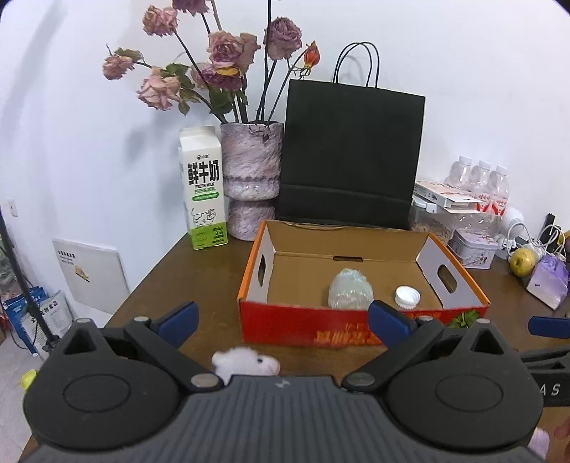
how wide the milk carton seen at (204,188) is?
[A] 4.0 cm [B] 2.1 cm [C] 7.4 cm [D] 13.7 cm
[C] 7.4 cm
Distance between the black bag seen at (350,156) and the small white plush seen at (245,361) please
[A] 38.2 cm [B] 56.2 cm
[A] 38.2 cm
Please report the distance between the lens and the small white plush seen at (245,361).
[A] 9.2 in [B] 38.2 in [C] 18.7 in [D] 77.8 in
[A] 9.2 in
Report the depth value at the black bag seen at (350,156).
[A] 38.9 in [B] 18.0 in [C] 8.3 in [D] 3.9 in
[B] 18.0 in
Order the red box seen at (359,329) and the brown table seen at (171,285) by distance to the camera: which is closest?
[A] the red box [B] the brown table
[A] the red box
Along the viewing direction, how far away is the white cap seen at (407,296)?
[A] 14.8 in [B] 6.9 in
[A] 14.8 in
